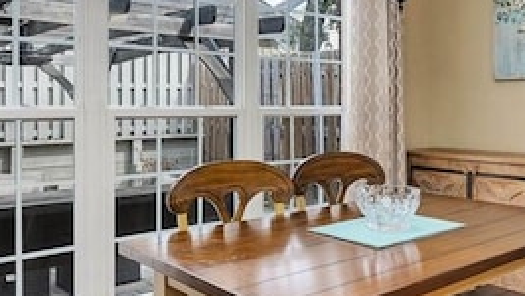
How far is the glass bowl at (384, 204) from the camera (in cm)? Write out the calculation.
Endpoints: (355, 202), (421, 202)
True span ≈ 23.0 cm
Apparent span = 421 - 355 = 66 px
Focal length ≈ 570 px
Distance from the camera = focal length · true span / apparent span = 570 · 23.0 / 66 = 198.6 cm
